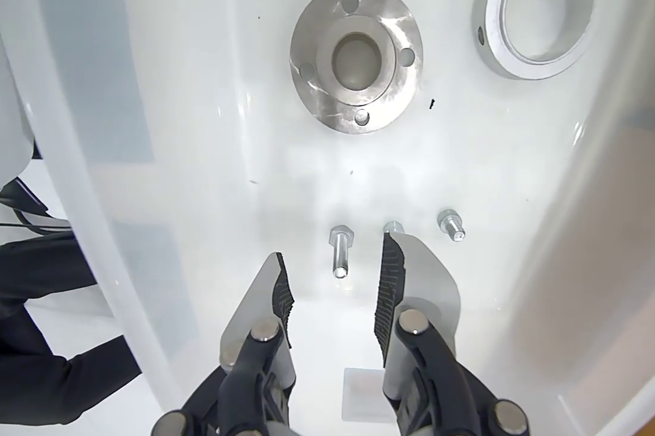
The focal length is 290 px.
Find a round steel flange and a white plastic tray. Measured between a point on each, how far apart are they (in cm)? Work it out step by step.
Round steel flange: pixel (356, 70), depth: about 11.1 cm
White plastic tray: pixel (108, 192), depth: about 6.7 cm
Gap in the image plane: about 8.3 cm
Depth gap = 11.1 - 6.7 = 4.4 cm
Total distance = sqrt(gap in the image plane^2 + depth gap^2) = sqrt(8.3^2 + 4.4^2) = 9.4 cm
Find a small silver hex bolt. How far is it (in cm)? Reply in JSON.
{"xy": [341, 251], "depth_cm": 16.5}
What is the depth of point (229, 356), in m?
0.08
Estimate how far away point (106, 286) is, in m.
0.07
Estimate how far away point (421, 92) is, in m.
0.13
